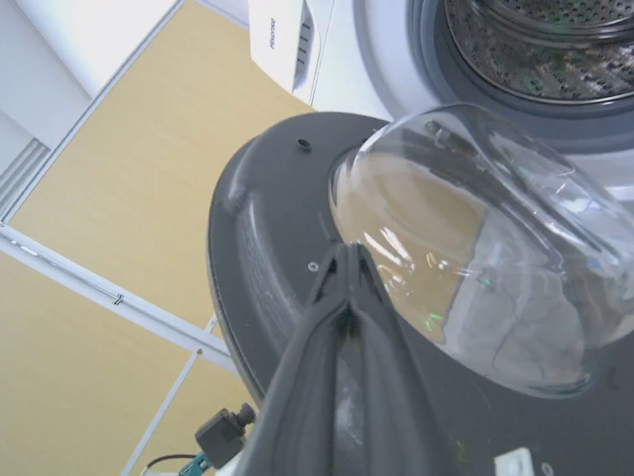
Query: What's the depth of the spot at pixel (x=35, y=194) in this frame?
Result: It's roughly 0.996 m from the lens.
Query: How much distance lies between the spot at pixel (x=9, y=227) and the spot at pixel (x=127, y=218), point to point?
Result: I'd say 0.320 m.
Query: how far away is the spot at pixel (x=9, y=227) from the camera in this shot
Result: Somewhere near 0.970 m.
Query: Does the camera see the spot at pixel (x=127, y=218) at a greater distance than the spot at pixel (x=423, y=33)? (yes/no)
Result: yes
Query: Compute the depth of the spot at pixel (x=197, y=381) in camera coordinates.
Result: The spot at pixel (x=197, y=381) sits about 0.939 m away.
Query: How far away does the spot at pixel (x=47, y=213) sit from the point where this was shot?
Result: Approximately 0.990 m.
